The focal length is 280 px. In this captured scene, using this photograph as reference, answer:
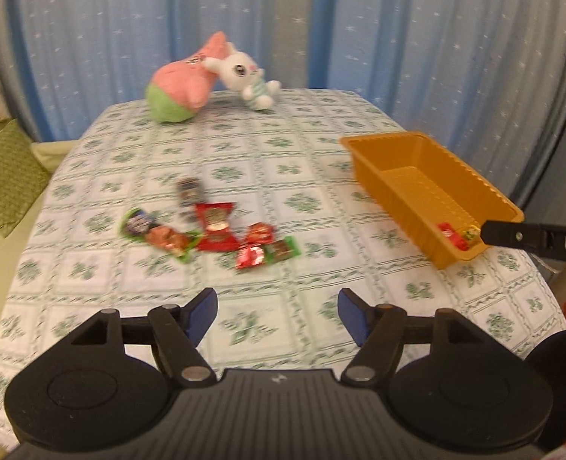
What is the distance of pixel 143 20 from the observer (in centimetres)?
65.0

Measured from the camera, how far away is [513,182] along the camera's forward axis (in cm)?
95.9

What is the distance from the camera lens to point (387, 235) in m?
0.36

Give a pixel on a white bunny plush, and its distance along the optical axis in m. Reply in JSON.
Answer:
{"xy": [249, 77], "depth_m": 0.559}

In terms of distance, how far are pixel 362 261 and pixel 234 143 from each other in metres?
0.32

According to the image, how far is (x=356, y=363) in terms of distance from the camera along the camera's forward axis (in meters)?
0.07

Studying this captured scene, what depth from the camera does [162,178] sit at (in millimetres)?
417

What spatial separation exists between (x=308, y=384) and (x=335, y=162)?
0.46 metres

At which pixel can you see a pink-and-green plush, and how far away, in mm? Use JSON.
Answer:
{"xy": [181, 85], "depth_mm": 491}

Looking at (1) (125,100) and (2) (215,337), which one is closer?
(2) (215,337)

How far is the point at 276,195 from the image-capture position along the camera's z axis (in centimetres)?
40.4

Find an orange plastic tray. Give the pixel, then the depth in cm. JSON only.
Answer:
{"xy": [429, 190], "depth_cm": 44.8}

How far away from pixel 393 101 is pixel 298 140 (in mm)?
601

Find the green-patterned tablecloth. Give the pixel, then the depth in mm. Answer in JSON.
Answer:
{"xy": [249, 168], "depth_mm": 449}

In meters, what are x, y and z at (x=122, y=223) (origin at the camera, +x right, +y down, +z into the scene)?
(-0.208, -0.008, 0.322)

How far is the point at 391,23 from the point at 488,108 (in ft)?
1.84

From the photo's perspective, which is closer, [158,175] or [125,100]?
[158,175]

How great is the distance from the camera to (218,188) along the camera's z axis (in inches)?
16.11

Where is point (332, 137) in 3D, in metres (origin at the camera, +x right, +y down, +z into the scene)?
(0.101, -0.187, 0.543)

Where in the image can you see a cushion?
(8, 175)

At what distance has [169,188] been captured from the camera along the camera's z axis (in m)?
0.40

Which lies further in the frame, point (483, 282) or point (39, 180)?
point (39, 180)
